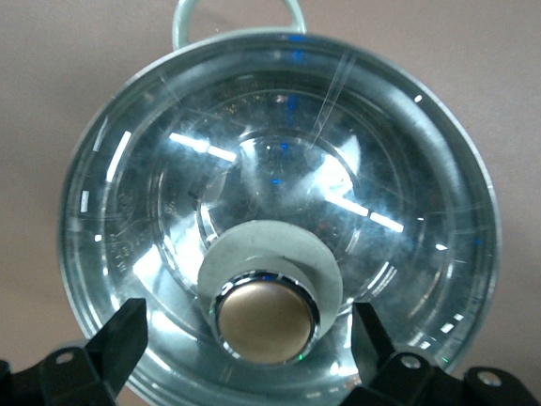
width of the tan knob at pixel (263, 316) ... 3.7 centimeters.
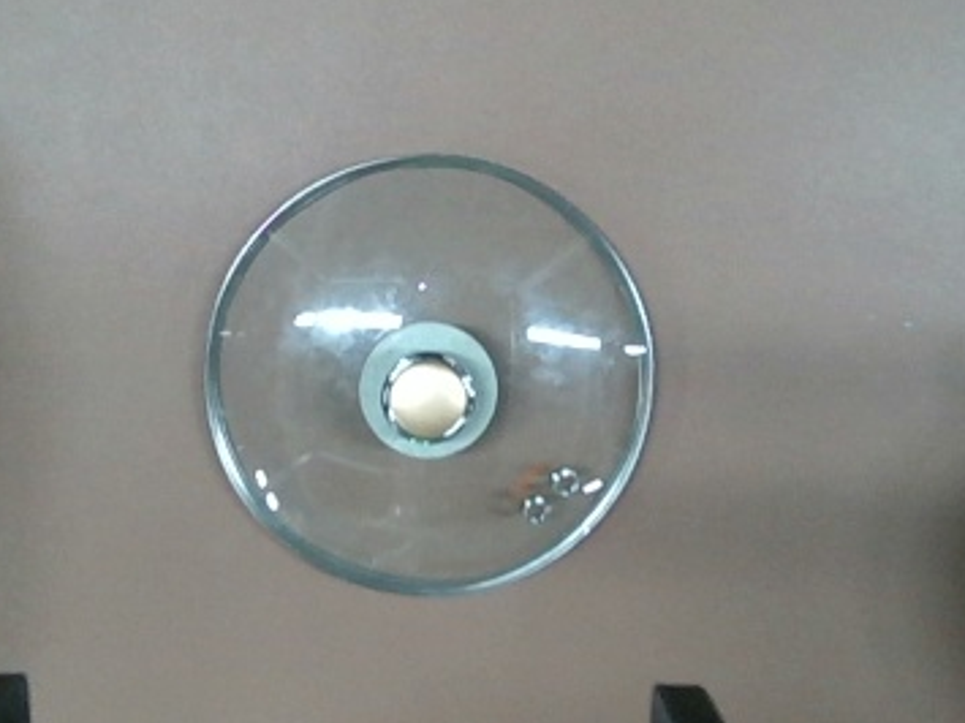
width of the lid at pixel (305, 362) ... 24.4 centimeters.
